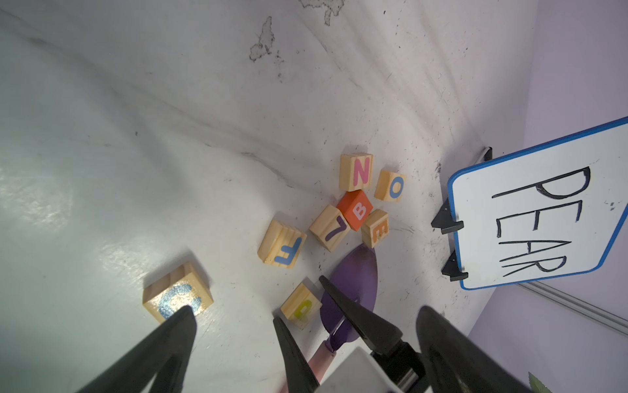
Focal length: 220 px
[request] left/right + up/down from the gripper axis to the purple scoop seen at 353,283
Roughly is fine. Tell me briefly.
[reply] Go 2 inches to the right and 4 inches down.
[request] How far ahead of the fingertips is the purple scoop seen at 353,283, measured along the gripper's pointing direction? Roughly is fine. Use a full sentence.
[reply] The approach-axis offset between the TCP and the purple scoop seen at 353,283 is 4 inches.
